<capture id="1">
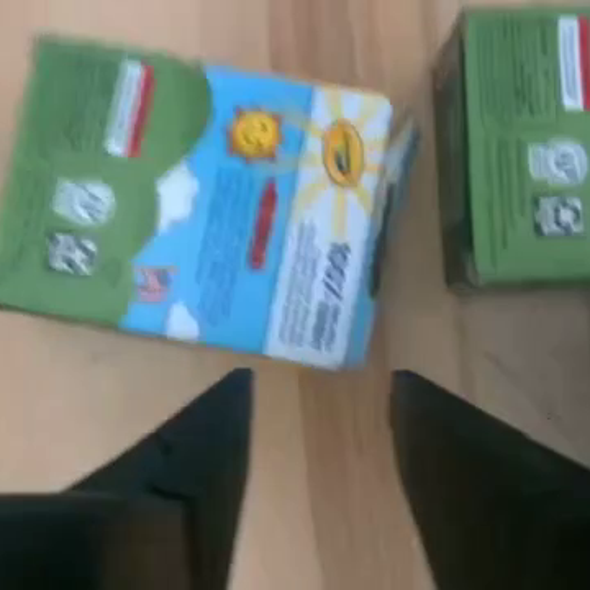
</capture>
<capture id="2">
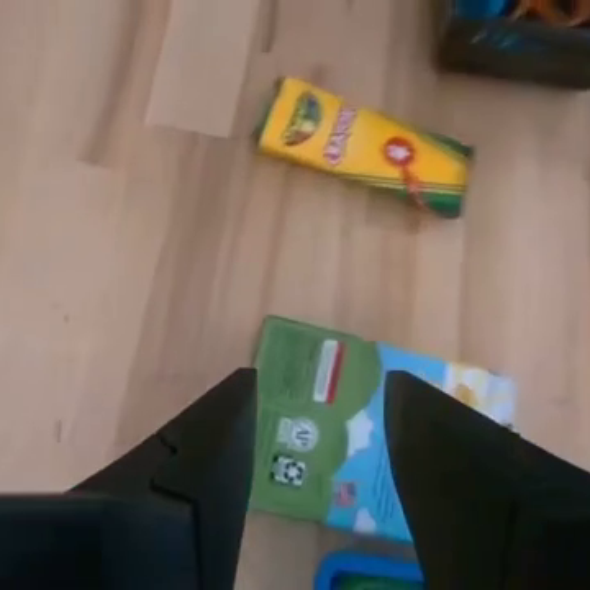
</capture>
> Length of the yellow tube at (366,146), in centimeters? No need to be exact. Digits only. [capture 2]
10
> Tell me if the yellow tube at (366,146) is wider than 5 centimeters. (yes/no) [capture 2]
No.
